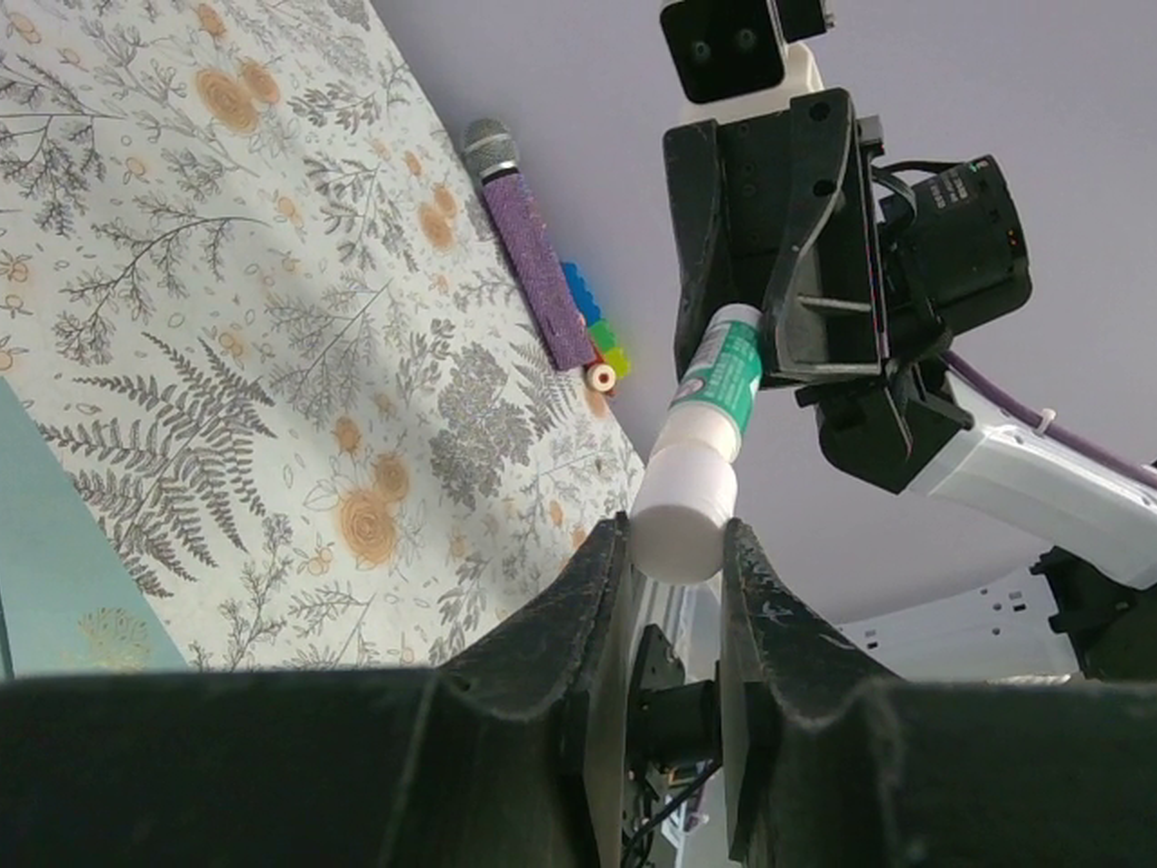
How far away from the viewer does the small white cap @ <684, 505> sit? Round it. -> 5 inches.
